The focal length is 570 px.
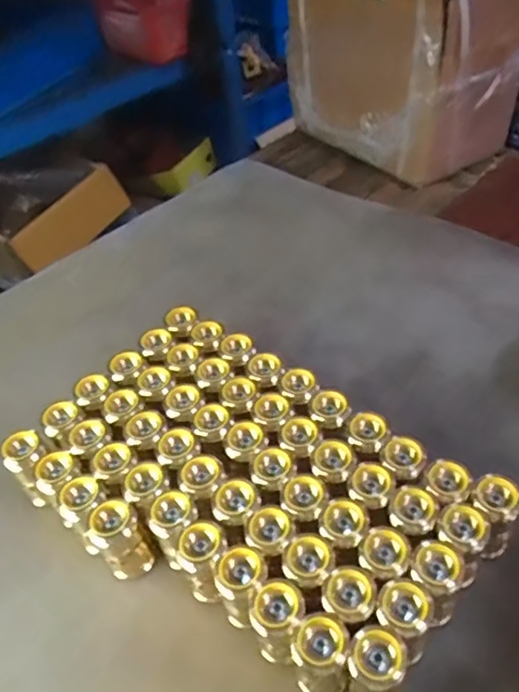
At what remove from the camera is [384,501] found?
37.6 cm

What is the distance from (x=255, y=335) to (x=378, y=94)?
396 millimetres

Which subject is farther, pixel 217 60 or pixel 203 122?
pixel 203 122

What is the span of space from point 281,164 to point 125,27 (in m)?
0.63

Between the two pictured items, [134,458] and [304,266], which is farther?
[304,266]

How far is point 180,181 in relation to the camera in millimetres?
1604

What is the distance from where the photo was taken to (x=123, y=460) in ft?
1.36

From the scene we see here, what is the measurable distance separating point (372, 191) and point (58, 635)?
0.62 metres

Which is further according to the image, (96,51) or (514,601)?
(96,51)

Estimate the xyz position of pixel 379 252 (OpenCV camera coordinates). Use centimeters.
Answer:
(13.0, -10.0, 61.6)

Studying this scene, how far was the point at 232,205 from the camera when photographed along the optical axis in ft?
2.48

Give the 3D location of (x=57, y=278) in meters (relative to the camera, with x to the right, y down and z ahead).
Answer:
(-0.218, -0.073, 0.642)

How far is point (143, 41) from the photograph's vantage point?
3.974 feet

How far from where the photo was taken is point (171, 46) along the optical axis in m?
1.22

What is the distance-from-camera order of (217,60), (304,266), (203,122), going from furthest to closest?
(203,122) → (217,60) → (304,266)

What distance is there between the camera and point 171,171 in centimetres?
160.3

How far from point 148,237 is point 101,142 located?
108.7 centimetres

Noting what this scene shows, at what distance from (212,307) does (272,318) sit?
66 millimetres

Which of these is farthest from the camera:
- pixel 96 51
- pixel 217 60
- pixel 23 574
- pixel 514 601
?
pixel 217 60

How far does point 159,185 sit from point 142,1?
475 mm

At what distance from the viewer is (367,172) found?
794 millimetres

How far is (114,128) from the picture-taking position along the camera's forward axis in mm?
1614

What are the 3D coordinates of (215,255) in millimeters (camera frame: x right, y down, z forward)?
(-50, -104, 672)
